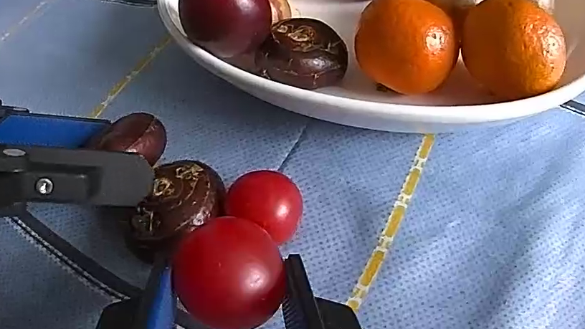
For a 0.51 inches opening, is the red cherry tomato at pixel column 225, row 267 narrow enough?
[1] Yes
[2] No
Answer: 2
Compute the norm of the vector from the red cherry tomato at pixel column 225, row 267 to the dark fruit at pixel column 225, row 8.
[1] 6.7 inches
[2] 4.1 inches
[3] 1.5 inches
[4] 2.5 inches
Answer: 2
In this image, which is closer: the dark fruit at pixel column 225, row 8 or the red cherry tomato at pixel column 225, row 267?
[1] the red cherry tomato
[2] the dark fruit
Answer: 1
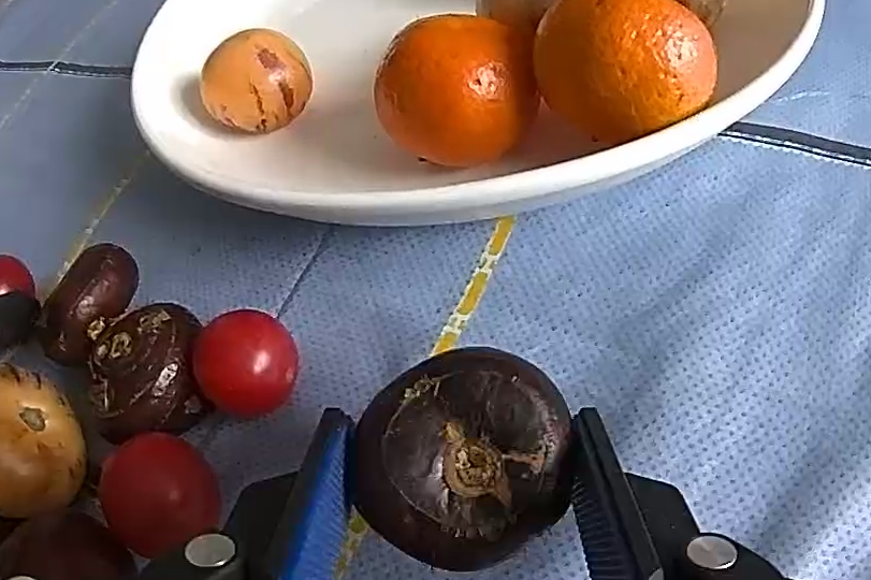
For a 3 inches opening, is the dark wrinkled fruit at pixel column 462, row 469 narrow enough?
[1] Yes
[2] No
Answer: 1
Compute the norm of the vector from the dark wrinkled fruit at pixel column 462, row 469 to the dark brown round fruit at pixel column 98, row 286.
[1] 2.8 inches
[2] 9.4 inches
[3] 5.1 inches
[4] 17.2 inches
Answer: 3
In this image, which is closer: the dark brown round fruit at pixel column 98, row 286 or the dark wrinkled fruit at pixel column 462, row 469?
[1] the dark wrinkled fruit
[2] the dark brown round fruit
Answer: 1
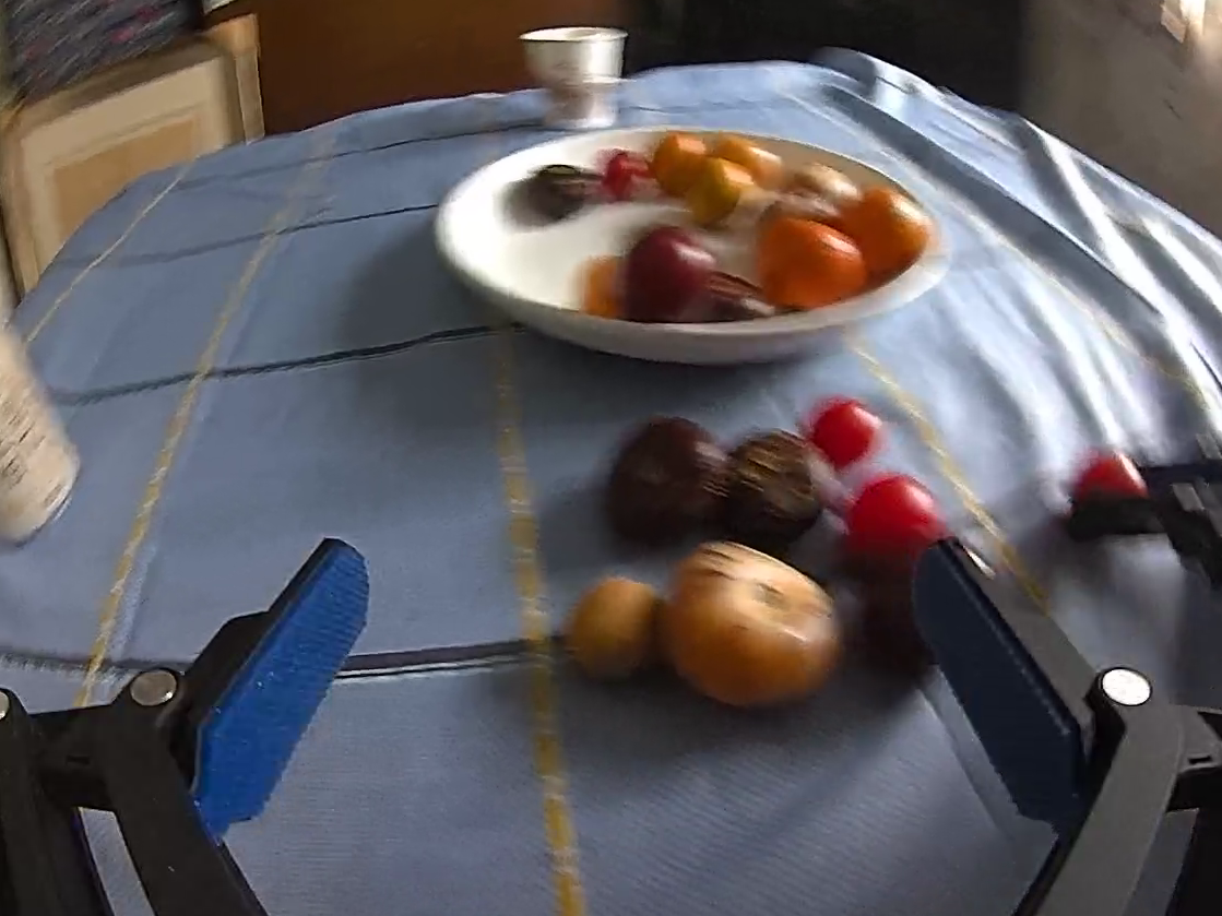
For a 0.8 inches opening, is the dark round fruit at pixel column 669, row 471 narrow enough?
[1] No
[2] Yes
Answer: 1
Compute the norm of the vector from the small yellow fruit at pixel column 608, row 633 to the white plate at pixel column 524, row 269.
[1] 19.8 inches
[2] 8.6 inches
[3] 13.1 inches
Answer: 2
In this image, which is closer: the white plate at pixel column 524, row 269 or the small yellow fruit at pixel column 608, row 633?
[1] the white plate
[2] the small yellow fruit
Answer: 2
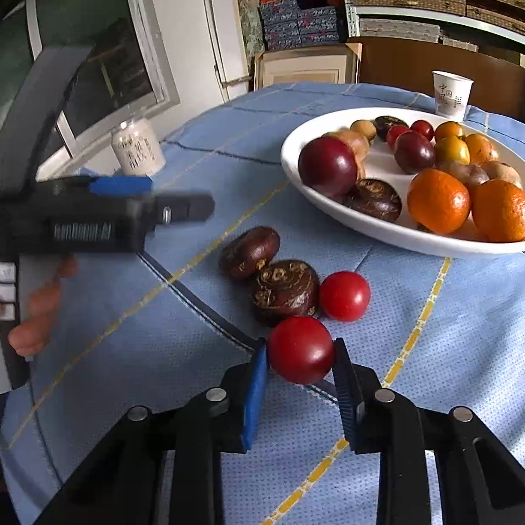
Compute the norm of the vector from the dark fruit at pixel column 246, row 255 to the red cherry tomato at pixel column 343, row 293.
[1] 1.5 inches
[2] 3.8 inches
[3] 2.4 inches
[4] 6.2 inches
Answer: 3
In this image, which is closer: the white plate at pixel column 401, row 233 or the white paper cup at pixel column 453, row 88?
[1] the white paper cup
[2] the white plate
Answer: 2
